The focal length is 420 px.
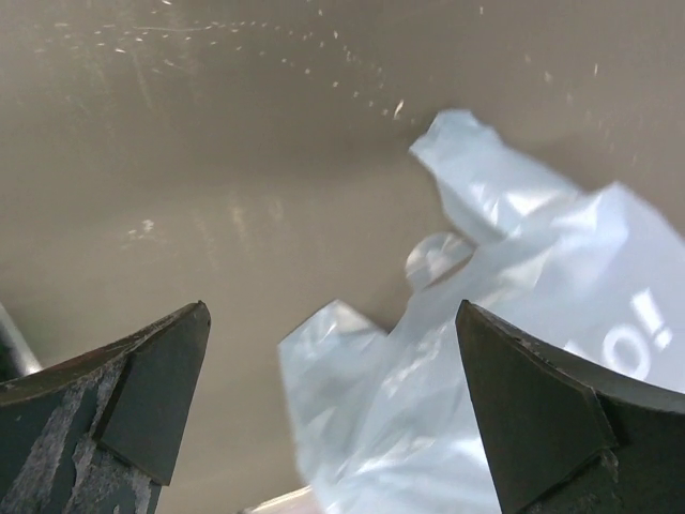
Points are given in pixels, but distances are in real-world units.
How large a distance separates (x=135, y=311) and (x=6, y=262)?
8.9 cm

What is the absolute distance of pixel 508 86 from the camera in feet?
1.035

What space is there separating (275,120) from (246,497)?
0.350 m

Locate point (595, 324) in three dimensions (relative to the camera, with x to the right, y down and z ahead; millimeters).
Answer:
(188, 48, 308)

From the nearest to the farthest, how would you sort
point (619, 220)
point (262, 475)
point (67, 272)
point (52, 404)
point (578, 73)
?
point (52, 404) → point (619, 220) → point (67, 272) → point (578, 73) → point (262, 475)

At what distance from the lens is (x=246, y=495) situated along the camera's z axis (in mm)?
404

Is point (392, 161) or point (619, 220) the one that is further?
point (392, 161)

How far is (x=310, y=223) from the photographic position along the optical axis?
0.321m

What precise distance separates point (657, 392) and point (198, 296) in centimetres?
29.7

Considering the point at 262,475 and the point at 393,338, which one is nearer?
the point at 393,338

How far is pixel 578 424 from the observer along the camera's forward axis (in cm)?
7.7

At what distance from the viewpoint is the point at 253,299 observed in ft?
1.093

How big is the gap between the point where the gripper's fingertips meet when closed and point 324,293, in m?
0.195

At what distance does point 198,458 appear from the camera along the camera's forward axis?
1.235 feet

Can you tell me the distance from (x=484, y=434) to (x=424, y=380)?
0.175 metres

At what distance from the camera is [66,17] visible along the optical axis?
246mm

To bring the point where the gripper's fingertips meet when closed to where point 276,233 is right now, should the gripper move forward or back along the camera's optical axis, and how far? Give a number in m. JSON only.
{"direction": "forward", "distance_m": 0.169}

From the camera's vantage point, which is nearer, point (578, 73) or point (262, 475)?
point (578, 73)

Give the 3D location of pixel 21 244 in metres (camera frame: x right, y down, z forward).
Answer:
(-0.220, -0.011, 0.284)

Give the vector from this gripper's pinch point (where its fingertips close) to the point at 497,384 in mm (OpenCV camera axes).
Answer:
(46, 14, -34)

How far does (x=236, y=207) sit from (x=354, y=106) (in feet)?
0.367

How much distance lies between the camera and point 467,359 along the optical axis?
0.462 feet

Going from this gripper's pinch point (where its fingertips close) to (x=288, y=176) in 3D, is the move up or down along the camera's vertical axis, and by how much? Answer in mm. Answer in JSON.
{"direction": "up", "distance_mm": 81}

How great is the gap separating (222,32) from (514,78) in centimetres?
21.3

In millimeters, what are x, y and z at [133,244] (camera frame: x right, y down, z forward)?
(-150, -11, 300)

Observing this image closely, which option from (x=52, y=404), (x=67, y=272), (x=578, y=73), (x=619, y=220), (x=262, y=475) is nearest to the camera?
(x=52, y=404)

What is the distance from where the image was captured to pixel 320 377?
1.143ft
